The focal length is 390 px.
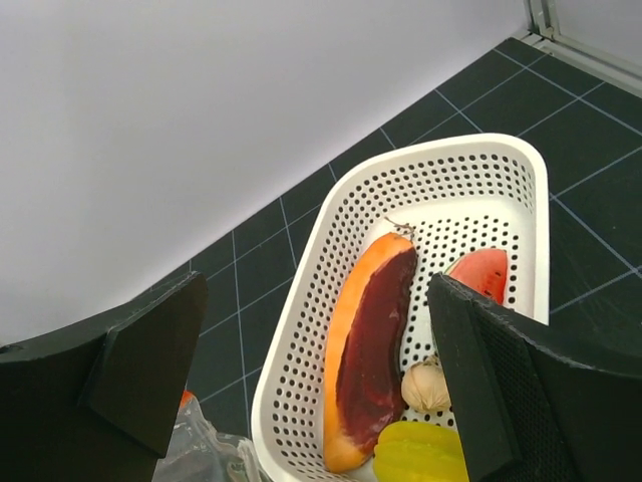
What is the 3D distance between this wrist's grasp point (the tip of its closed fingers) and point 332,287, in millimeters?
307

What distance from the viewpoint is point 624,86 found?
442 mm

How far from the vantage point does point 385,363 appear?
1.243ft

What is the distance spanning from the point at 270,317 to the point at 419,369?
250 millimetres

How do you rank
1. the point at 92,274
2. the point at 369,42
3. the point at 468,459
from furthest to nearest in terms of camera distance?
the point at 92,274, the point at 369,42, the point at 468,459

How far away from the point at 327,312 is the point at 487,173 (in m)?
0.230

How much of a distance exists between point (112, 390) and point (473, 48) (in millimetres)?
691

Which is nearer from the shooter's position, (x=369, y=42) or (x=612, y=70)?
(x=612, y=70)

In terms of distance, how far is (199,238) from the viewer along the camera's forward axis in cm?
74.1

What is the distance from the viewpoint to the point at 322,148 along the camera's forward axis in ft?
2.214

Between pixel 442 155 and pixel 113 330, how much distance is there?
0.401 meters

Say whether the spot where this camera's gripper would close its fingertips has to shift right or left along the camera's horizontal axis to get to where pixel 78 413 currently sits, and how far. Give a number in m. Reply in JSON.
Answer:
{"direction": "left", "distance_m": 0.042}

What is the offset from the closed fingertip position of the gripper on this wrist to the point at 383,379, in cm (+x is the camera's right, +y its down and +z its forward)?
(6.1, 11.3, 22.2)

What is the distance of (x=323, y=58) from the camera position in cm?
58.2

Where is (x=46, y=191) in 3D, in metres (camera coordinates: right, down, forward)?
(-0.440, -0.078, 0.620)

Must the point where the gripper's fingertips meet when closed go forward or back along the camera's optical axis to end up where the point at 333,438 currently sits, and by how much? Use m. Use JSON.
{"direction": "forward", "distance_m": 0.206}

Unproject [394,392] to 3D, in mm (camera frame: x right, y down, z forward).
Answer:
(67, 140, 361)

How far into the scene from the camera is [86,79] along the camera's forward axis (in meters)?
0.531

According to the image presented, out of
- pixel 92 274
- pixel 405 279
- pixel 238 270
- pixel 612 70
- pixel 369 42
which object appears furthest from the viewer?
pixel 92 274

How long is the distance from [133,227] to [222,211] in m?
0.157

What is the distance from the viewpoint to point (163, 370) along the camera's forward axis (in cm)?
11.0

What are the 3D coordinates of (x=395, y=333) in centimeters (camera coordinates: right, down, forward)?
(7.4, 9.4, 39.5)

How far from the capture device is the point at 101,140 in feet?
1.928

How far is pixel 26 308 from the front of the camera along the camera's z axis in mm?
768

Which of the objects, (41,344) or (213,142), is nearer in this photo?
(41,344)

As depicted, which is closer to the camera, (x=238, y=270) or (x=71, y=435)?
(x=71, y=435)

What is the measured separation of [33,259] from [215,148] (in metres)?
0.395
